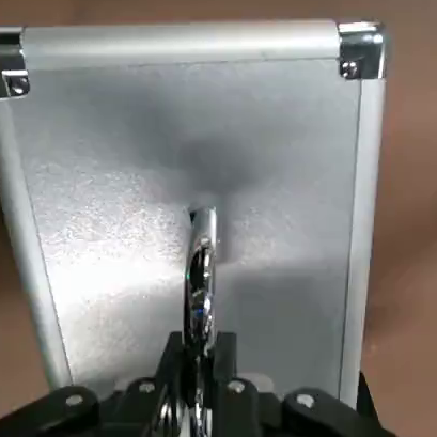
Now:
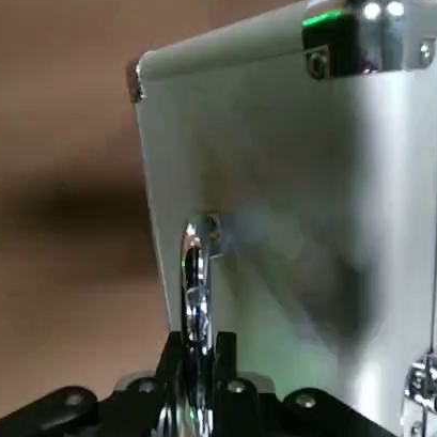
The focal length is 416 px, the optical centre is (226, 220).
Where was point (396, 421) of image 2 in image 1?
out of view
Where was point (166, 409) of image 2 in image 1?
on the gripper
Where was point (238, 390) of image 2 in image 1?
on the gripper
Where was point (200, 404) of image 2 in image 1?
moved
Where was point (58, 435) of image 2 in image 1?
on the gripper
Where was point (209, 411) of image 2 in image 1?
moved
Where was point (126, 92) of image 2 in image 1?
out of view
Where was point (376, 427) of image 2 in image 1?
on the gripper
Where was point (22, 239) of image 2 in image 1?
out of view
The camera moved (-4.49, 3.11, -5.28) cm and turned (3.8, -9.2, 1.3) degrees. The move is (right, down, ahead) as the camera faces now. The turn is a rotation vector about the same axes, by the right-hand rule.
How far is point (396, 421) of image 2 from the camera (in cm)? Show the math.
Same point in image 1: out of view, so can't triangulate
Estimated depth ≈ 17.0 cm
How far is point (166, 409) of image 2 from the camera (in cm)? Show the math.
Same point in image 1: it moves with the camera, so can't triangulate
Estimated depth ≈ 11.0 cm
